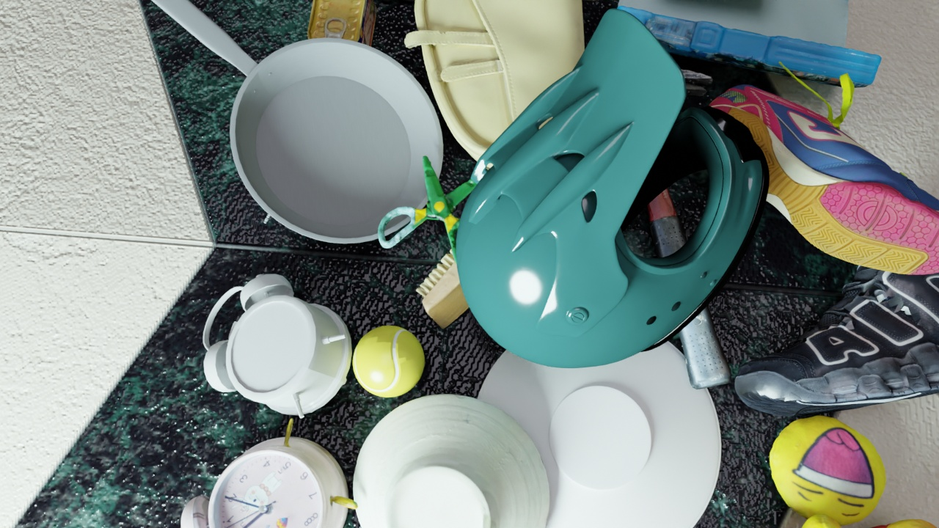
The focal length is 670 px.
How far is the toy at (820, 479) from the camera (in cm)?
59.2
